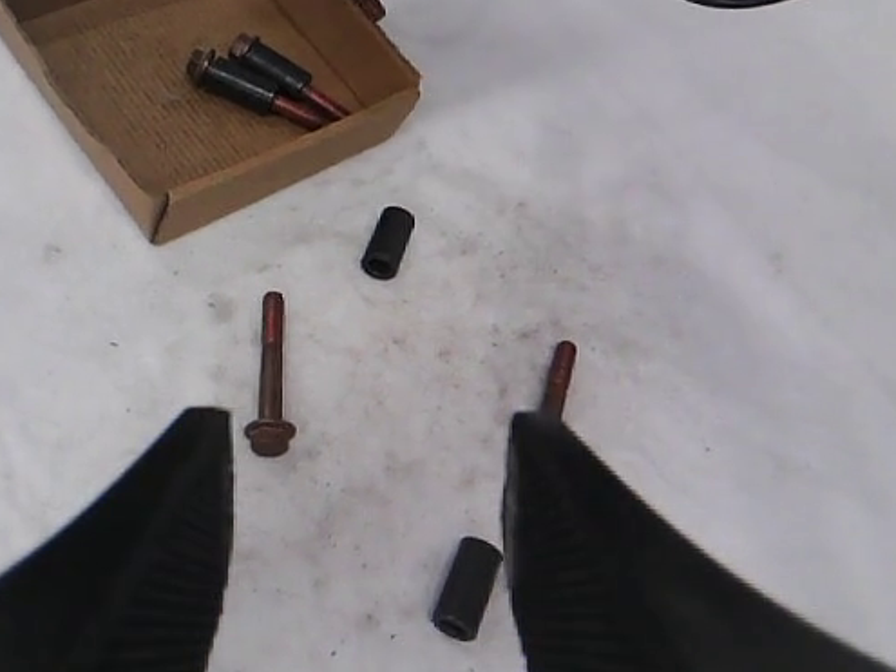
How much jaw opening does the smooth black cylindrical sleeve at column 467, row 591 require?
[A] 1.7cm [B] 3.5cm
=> [A] 1.7cm
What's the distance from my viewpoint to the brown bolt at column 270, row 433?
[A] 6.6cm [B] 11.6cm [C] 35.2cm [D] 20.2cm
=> [C] 35.2cm
